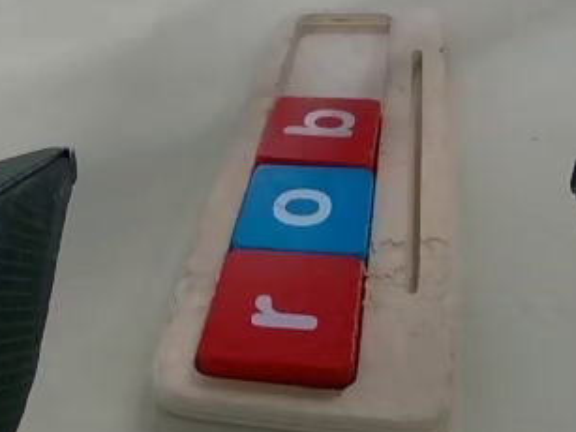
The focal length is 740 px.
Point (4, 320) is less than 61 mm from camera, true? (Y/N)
N

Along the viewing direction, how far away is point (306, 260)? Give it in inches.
6.1 in

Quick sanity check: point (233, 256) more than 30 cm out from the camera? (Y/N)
N

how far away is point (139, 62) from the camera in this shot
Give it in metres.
0.250 m

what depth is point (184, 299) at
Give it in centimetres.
15.7 cm

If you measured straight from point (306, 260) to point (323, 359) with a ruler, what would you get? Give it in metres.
0.025 m

